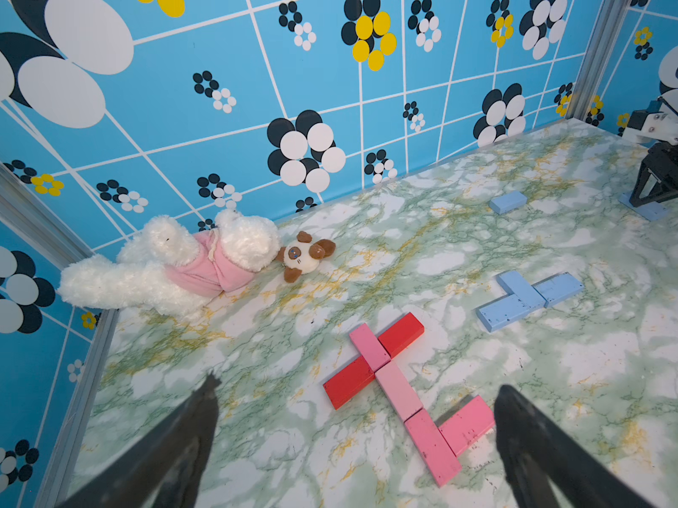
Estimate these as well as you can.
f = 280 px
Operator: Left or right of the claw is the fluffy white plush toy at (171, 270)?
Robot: Left!
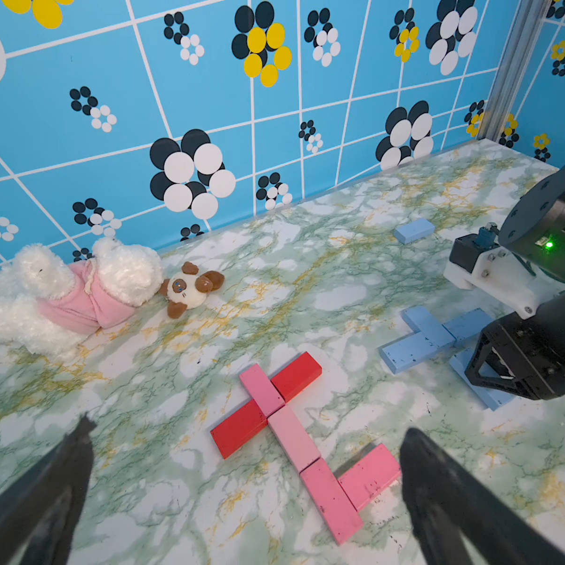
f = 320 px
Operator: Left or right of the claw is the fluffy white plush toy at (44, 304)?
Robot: Left!
